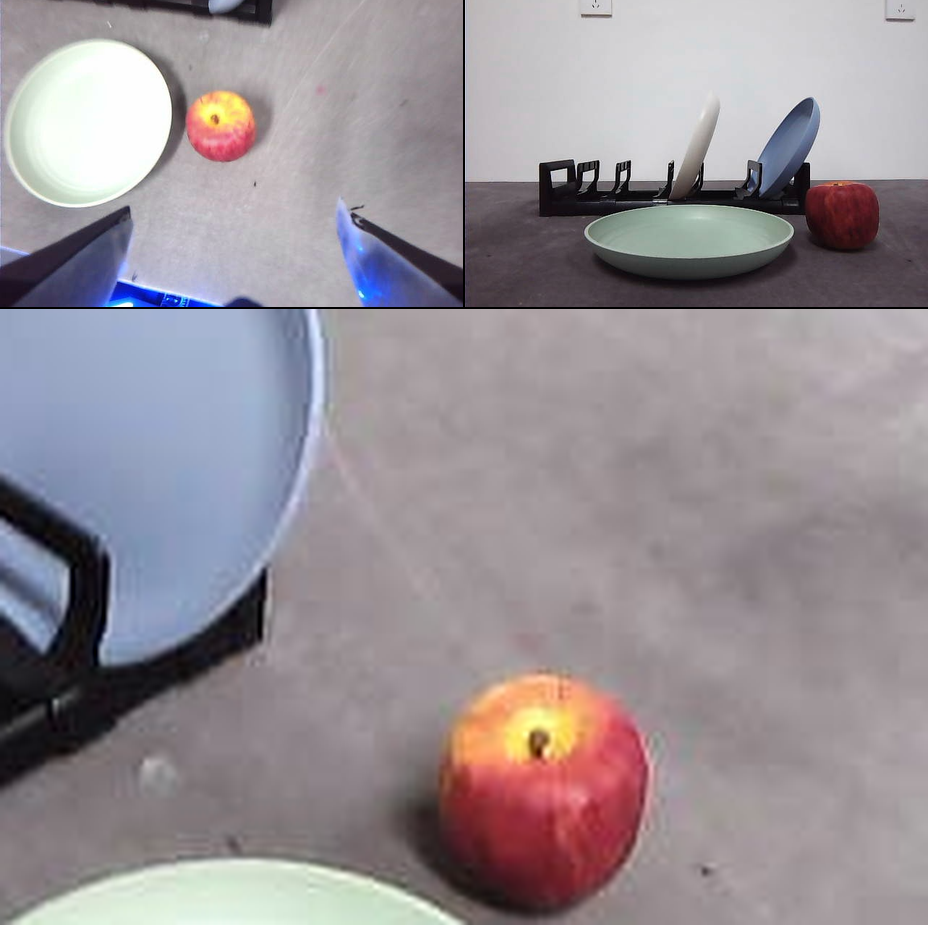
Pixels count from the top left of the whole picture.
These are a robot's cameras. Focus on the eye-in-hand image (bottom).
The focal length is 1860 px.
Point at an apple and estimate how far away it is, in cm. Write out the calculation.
Location: (543, 791)
Endpoints: (522, 912), (561, 678)
Apparent size = sqrt((561 - 522)**2 + (912 - 678)**2) = 237 px
Physical size ~ 8.0 cm
Depth = focal length * physical size / apparent size = 1860 * 8.0 / 237 = 62.8 cm
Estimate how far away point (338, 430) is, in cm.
84.0
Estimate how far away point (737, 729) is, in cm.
72.2
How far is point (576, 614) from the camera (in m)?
0.76
